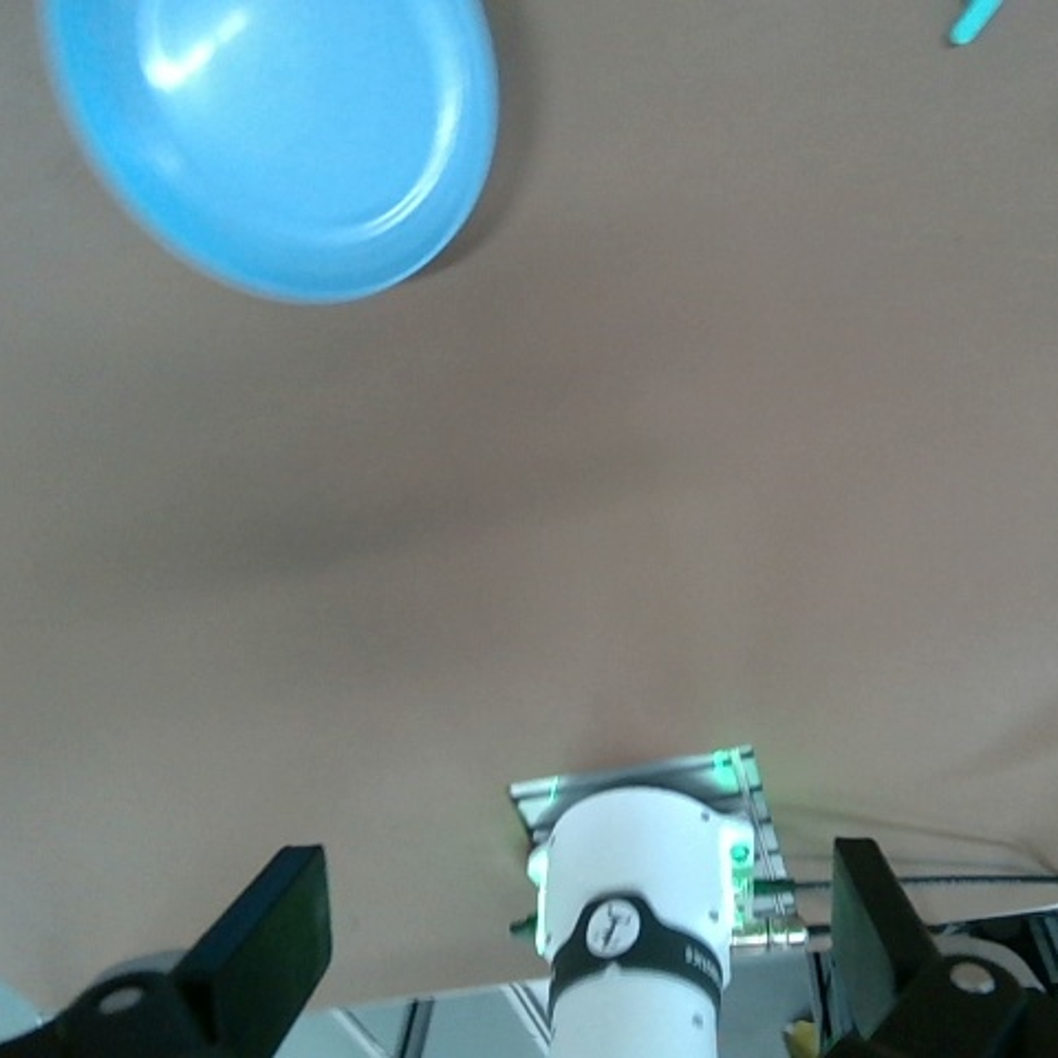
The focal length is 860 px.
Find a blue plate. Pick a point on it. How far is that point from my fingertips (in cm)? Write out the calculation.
Where the fingertips would meet: pixel (585, 861), depth ≈ 16.4 cm
Blue plate: pixel (303, 144), depth ≈ 41.5 cm
Forward = object depth - fingertip depth = 41.5 - 16.4 = 25.1 cm
Right of the fingertips ≈ -15.4 cm
Down from the fingertips ≈ -25.5 cm
Straight-line distance = sqrt(forward^2 + right^2 + down^2) = sqrt(25.1^2 + (-15.4)^2 + (-25.5)^2) = 39.0 cm
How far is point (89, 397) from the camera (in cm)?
49.5
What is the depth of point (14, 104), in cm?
41.3
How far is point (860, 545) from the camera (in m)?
0.543
